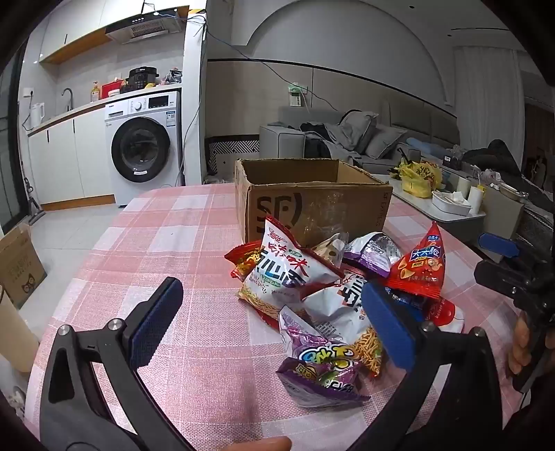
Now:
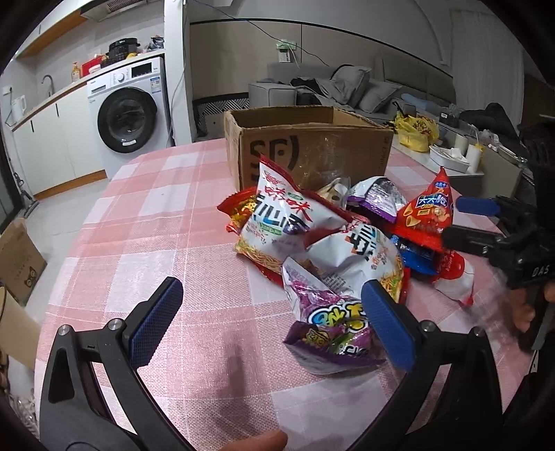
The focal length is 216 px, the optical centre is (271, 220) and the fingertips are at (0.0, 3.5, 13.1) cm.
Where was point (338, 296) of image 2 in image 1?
[326, 340]
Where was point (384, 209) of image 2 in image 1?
[378, 265]
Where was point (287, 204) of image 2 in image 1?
[287, 261]
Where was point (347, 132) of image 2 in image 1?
[347, 190]
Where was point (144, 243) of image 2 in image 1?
[152, 278]
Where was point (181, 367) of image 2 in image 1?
[180, 393]
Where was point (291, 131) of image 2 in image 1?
[295, 189]
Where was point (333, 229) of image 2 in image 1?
[327, 283]
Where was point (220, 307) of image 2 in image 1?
[221, 345]
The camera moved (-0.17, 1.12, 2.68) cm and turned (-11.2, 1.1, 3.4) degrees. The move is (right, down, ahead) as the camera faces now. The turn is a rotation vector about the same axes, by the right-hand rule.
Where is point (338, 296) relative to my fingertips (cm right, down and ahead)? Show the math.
Match in image 1: (326, 340)
Lens distortion: too large to triangulate
Depth by eye ~ 15.1 cm
Right of the camera ~ 5.1 cm
Down from the camera ~ 5.8 cm
From the fingertips = (right, down, depth) - fingertips = (5.1, 5.8, 15.1) - (0.0, 3.5, 13.1) = (5.1, 2.3, 2.0) cm
Would closing now pinch that exact spot? no
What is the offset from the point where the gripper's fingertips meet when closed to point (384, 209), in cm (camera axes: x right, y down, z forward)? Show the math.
Match in image 1: (378, 265)
Lens distortion: noticeable, but triangulation still works here
Corrected for the turn = (378, 265) rotated by (11.2, -1.1, -3.4) degrees = (372, 216)
Shift in x = 372 - 384 = -12 px
Pixels from centre = 372 - 271 = 101 px
Depth = (focal length * move right - pixels from centre * move ahead) / shift = (216 * (-0.17) - 101 * 2.68) / (-12) = (-36.72 - 270.68) / (-12) = -307.4 / (-12) = 25.6 cm
Right of the camera ~ 14.8 cm
Down from the camera ~ -1.4 cm
From the fingertips = (right, down, depth) - fingertips = (14.8, -1.4, 25.6) - (0.0, 3.5, 13.1) = (14.8, -4.9, 12.5) cm
Would closing now pinch that exact spot? no
